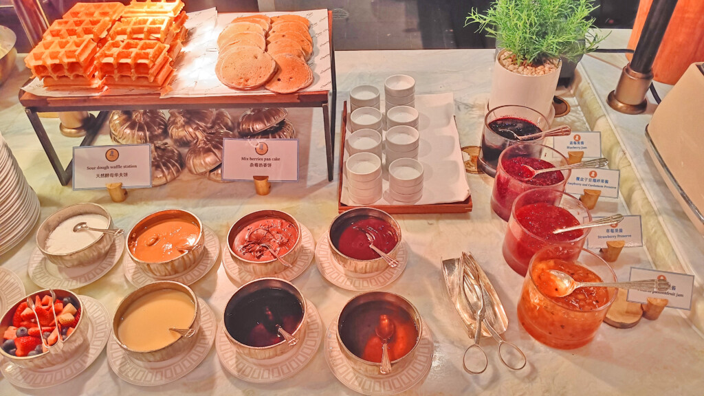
Before I do anything, I need to know how wide the bowl of red sauce at [569, 308] is.
Answer: Looks like 130 millimetres.
Quick question, how long is the silver spoon at [574, 284]?
Answer: I'd guess 172 millimetres.
longest dimension the white saucer at [170, 366]
Answer: Around 154 millimetres long.
Confirm or deny: the bowl of condensed milk at [156, 321] is wider than 200 millimetres. (Y/N)
Answer: N
How far back from the lens is the silver spoon at [574, 284]?
Answer: Its depth is about 961 millimetres.
